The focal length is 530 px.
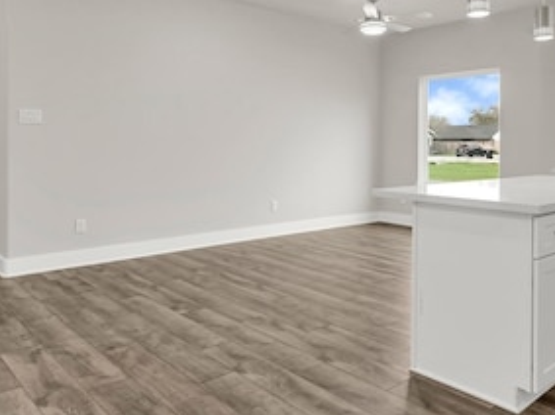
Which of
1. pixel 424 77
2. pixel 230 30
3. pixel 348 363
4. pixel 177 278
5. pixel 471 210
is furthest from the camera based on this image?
pixel 424 77

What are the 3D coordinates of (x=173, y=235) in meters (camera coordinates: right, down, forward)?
(-1.07, 0.26, 5.85)

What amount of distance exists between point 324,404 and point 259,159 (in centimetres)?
426

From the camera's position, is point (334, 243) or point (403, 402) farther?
point (334, 243)

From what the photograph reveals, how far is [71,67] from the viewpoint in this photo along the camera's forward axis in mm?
5009

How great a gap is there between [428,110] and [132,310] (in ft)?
17.0

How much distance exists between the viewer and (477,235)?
244 centimetres

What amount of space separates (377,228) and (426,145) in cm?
139

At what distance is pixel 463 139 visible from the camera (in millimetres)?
7398

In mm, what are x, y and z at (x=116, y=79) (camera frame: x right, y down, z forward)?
(-1560, -1284, 5287)

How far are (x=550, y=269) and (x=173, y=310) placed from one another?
250 cm

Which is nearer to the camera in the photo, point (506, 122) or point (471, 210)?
point (471, 210)

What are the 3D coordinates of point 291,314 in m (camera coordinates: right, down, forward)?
(0.11, 0.70, 3.75)

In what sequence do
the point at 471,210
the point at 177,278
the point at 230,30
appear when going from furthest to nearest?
1. the point at 230,30
2. the point at 177,278
3. the point at 471,210

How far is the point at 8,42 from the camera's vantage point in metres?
4.71

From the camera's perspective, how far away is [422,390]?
8.57ft

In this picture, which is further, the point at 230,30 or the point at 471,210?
the point at 230,30

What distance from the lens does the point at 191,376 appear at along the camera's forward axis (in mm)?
2839

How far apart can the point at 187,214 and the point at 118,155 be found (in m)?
0.99

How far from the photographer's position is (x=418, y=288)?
274 cm

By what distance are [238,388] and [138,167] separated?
334 cm

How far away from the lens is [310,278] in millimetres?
4652

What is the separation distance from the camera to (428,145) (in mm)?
7495
